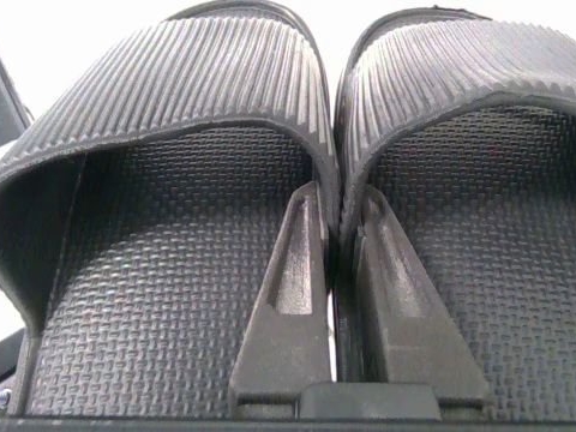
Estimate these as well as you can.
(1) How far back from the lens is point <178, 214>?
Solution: It's about 12.9 cm away.
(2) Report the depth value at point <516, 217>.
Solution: Point <516, 217> sits about 12.1 cm away.
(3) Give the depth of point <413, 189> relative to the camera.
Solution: Point <413, 189> sits about 12.6 cm away.
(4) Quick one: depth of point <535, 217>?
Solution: The depth is 12.1 cm.
